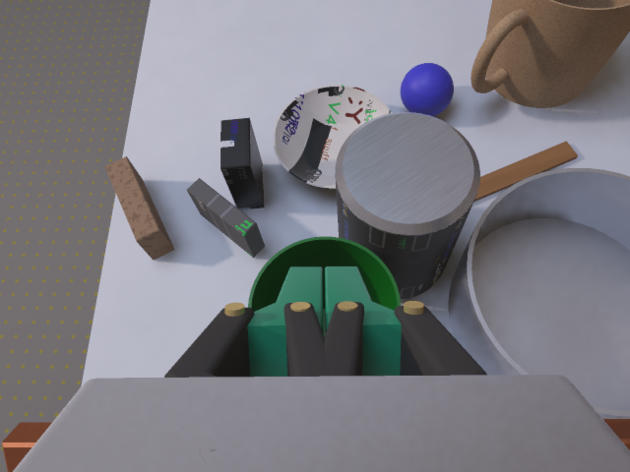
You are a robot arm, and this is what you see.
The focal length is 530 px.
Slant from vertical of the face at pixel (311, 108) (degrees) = 46°
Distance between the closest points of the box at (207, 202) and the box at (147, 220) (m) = 0.027 m
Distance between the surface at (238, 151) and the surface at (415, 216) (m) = 0.137 m
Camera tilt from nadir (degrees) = 25°
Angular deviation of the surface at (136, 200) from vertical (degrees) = 90°
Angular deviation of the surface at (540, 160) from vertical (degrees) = 90°
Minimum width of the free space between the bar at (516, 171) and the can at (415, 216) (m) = 0.015 m
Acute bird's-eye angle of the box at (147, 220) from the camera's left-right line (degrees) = 62°
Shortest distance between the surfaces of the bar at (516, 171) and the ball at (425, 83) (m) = 0.058 m
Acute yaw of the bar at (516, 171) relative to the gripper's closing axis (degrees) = 23°
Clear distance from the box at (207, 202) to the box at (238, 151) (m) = 0.008 m
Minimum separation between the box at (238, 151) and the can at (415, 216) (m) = 0.062 m
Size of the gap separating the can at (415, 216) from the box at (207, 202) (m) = 0.053 m
